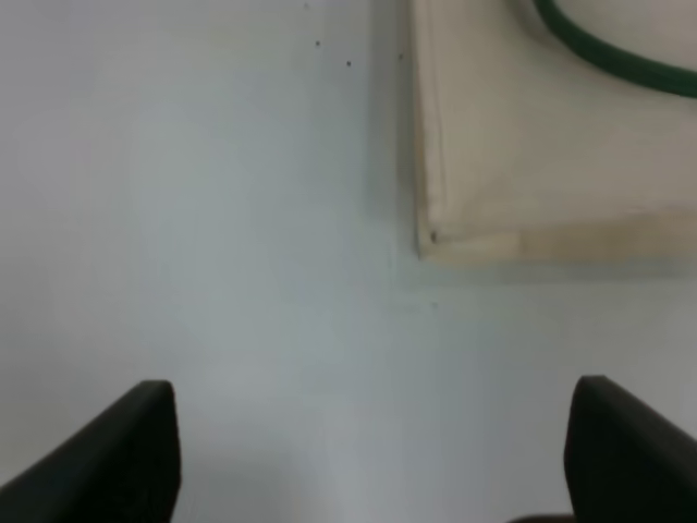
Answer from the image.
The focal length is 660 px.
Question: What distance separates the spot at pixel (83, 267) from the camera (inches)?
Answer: That's 15.3 inches.

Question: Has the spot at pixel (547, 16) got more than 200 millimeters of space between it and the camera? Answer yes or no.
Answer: Yes

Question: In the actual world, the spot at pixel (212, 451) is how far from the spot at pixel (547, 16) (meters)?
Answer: That's roughly 0.326 meters.

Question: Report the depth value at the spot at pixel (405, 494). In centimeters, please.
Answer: Approximately 37.7 centimeters.

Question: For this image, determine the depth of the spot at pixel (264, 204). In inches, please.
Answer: Roughly 15.6 inches.

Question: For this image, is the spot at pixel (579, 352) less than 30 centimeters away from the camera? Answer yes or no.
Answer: No

